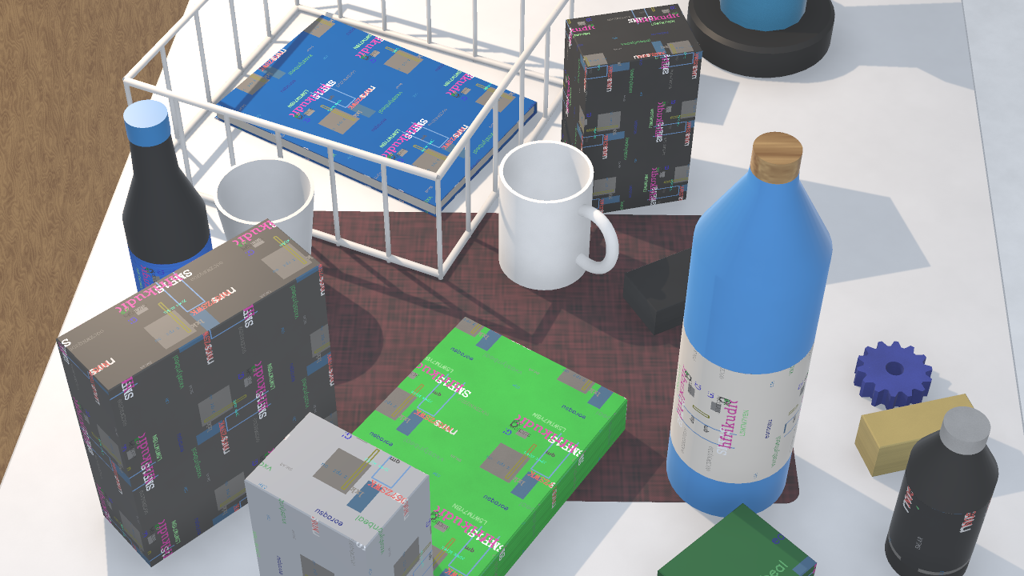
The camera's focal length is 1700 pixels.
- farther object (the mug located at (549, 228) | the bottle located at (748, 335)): the mug
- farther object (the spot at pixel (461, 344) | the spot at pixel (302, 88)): the spot at pixel (302, 88)
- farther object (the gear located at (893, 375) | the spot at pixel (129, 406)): the gear located at (893, 375)
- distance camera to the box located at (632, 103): 1.35 meters
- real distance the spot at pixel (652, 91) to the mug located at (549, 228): 0.14 meters
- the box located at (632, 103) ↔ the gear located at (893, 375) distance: 0.30 meters
